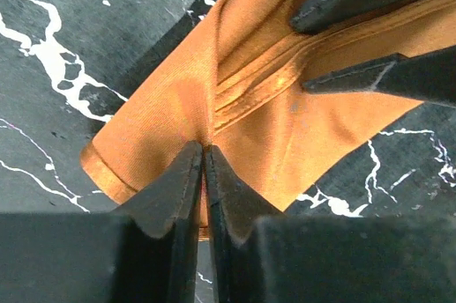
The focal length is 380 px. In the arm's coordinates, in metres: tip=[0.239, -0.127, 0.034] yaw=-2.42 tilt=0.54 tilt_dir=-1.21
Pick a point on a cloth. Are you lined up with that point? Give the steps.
Cloth: at (220, 97)
Spot straight below the gripper: (190, 126)
Error right in the image ≈ 0.010 m
Error up in the image ≈ 0.016 m
Image right, in the arm's axes = (cos(yaw), sin(yaw)) = (cos(-2.42), sin(-2.42)) = (-0.751, -0.661)
Image up, in the arm's axes = (-sin(yaw), cos(yaw)) = (0.661, -0.751)
Move = error right × image right + error up × image up = 0.010 × (-0.751, -0.661) + 0.016 × (0.661, -0.751) = (0.003, -0.019) m
Target = tip + move = (0.239, -0.127) + (0.003, -0.019) = (0.242, -0.146) m
Distance to move = √(0.003² + (-0.019)²) = 0.019 m
Lined up (within 0.02 m)? 0.019 < 0.02, so yes
